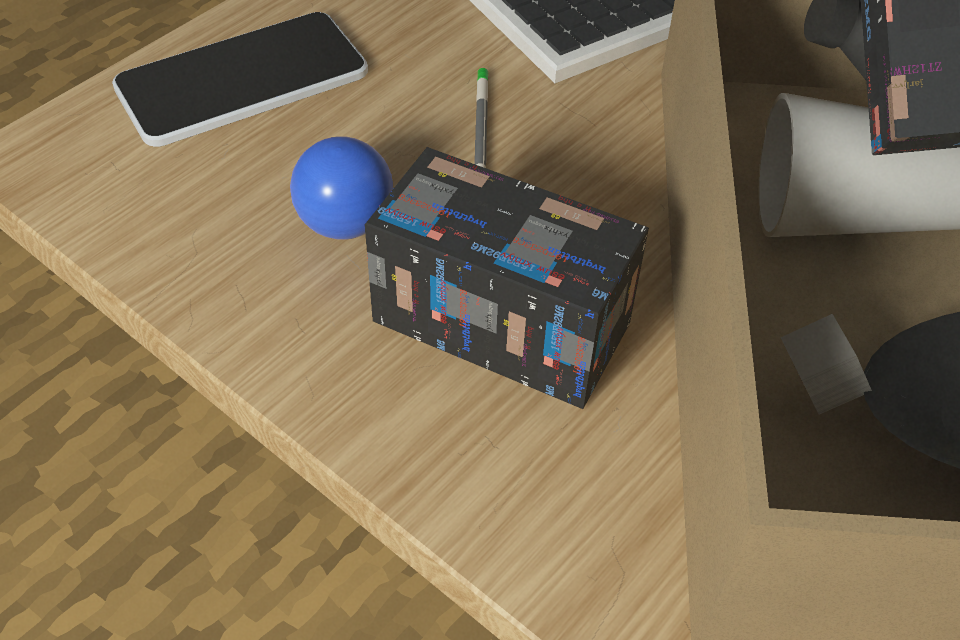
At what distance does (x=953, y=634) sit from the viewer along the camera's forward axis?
444 millimetres

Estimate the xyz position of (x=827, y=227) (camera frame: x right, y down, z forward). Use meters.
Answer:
(0.188, -0.050, 0.604)

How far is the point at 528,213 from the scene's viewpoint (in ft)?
1.79

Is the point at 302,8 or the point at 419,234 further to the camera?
the point at 302,8

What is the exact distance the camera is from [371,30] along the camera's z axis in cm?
75.8

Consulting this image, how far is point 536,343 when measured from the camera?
542mm

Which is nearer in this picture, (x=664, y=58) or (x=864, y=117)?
(x=864, y=117)

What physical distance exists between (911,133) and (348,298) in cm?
29.5

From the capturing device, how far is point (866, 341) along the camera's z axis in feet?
1.94

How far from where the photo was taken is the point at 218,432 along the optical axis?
1.58 meters

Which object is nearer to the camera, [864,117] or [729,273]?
[729,273]

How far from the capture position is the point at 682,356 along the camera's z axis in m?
0.56

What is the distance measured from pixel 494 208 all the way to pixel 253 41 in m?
0.28

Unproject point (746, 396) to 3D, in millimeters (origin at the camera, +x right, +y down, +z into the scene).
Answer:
(101, 29, 423)

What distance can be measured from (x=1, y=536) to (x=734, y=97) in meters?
1.18

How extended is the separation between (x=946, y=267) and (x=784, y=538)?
0.30 meters

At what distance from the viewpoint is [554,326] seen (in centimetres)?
52.6

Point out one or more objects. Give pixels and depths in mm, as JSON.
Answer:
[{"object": "pen", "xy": [481, 117], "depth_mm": 693}, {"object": "phone", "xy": [237, 78], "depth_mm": 710}]
